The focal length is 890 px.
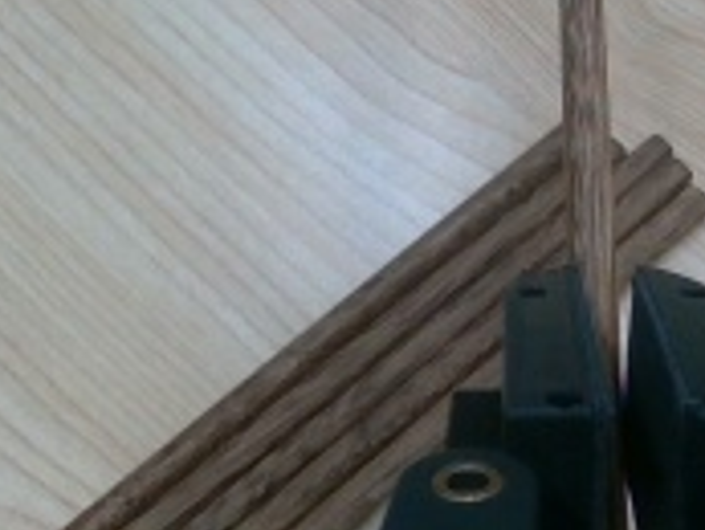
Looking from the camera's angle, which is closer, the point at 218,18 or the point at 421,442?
the point at 421,442

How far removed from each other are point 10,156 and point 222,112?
0.042m

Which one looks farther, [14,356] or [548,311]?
[14,356]

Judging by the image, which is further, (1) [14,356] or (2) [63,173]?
(2) [63,173]

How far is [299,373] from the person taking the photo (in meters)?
0.162

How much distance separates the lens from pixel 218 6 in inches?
8.48

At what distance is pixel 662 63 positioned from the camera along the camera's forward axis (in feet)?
0.667

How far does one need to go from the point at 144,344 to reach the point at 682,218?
0.108 m

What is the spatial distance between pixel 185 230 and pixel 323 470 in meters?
0.059

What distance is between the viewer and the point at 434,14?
0.698 feet

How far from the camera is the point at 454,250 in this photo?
0.571 ft

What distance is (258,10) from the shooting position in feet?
0.704

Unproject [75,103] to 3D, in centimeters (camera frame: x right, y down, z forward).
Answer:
(-5.7, -3.4, 20.2)

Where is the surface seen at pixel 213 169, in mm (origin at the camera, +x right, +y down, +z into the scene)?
(-27, -19, 192)

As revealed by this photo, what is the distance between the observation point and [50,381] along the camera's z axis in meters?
0.169

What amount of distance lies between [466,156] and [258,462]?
0.258ft

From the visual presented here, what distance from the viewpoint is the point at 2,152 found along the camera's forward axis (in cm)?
19.6

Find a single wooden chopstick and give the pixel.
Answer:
(584, 63)
